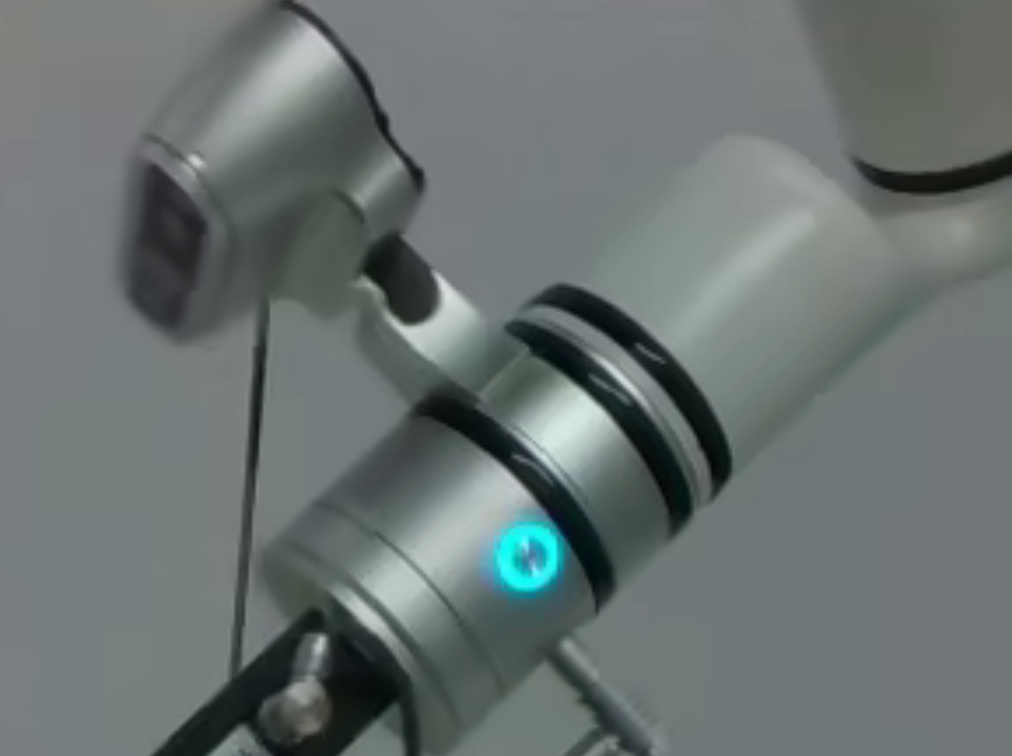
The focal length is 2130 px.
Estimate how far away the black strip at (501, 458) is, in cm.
47.6
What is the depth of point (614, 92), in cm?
74.6
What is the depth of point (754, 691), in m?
0.78
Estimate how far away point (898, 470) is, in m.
0.75
